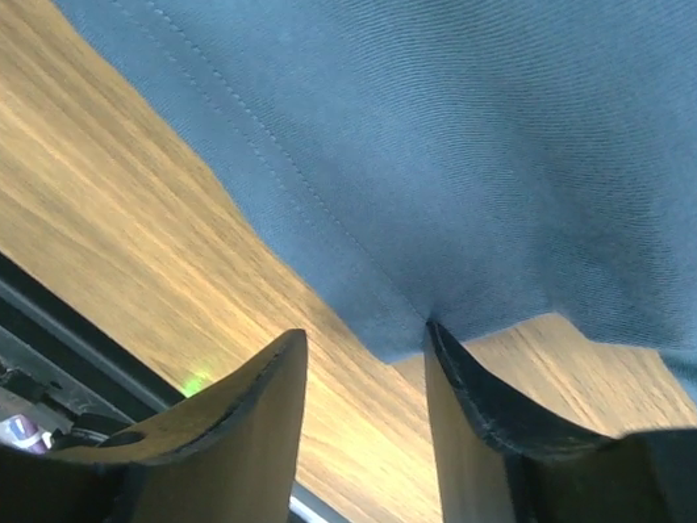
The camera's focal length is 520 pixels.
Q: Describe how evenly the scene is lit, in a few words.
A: Unevenly, brighter at lower left
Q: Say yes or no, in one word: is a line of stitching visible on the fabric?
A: Yes
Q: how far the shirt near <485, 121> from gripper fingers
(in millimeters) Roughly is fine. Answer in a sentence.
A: The fingertips are 72 millimeters from the shirt near <485, 121>.
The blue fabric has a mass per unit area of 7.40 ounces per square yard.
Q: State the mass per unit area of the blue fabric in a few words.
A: 7.40 ounces per square yard
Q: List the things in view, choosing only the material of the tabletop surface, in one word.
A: Wood
